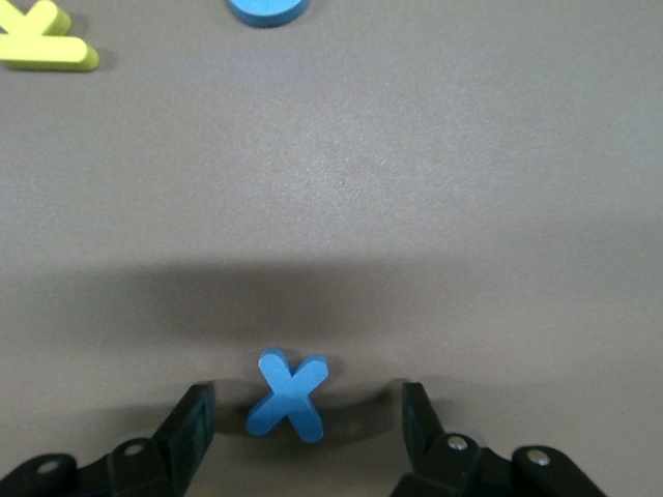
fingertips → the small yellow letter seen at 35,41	16.1 centimetres
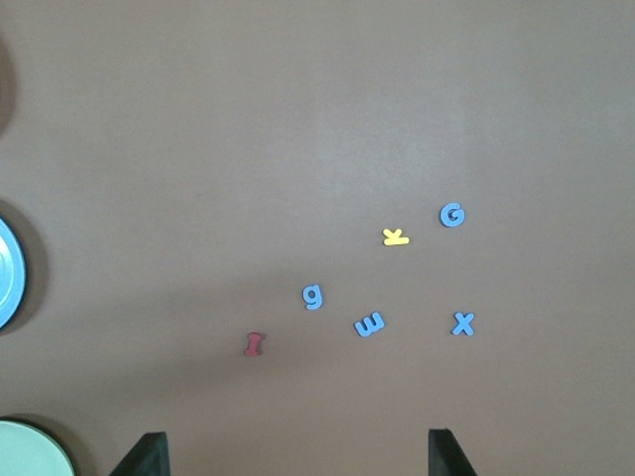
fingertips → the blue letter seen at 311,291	44.0 centimetres
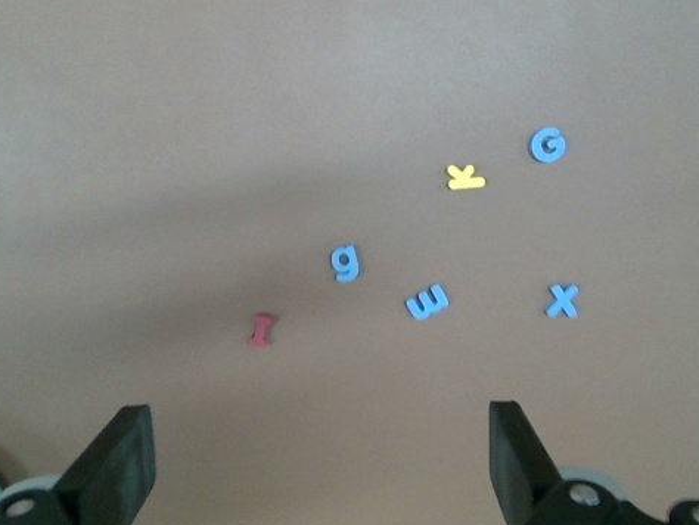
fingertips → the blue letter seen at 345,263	37.4 centimetres
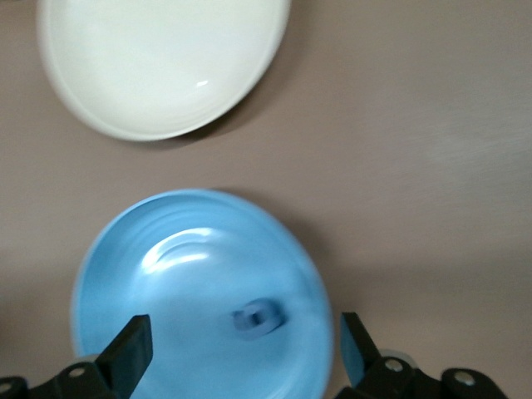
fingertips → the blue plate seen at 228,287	8.8 centimetres
